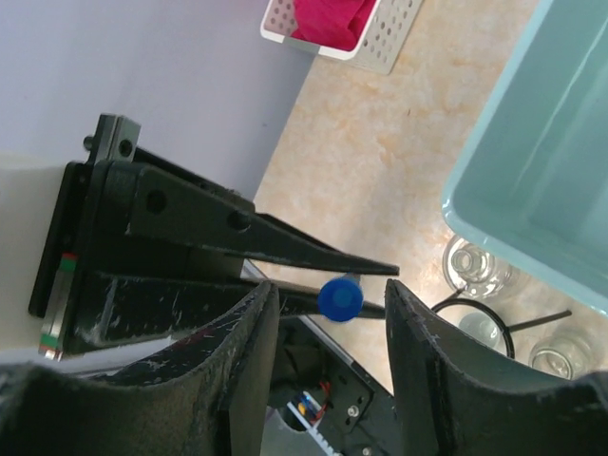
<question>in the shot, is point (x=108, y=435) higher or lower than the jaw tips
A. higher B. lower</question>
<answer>B</answer>
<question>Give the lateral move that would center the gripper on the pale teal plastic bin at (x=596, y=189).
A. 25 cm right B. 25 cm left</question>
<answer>A</answer>
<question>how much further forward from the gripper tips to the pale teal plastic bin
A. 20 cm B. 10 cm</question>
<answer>A</answer>
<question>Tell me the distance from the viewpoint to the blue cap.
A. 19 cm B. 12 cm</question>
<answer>B</answer>
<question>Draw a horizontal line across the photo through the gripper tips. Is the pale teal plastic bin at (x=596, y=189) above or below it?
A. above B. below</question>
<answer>A</answer>
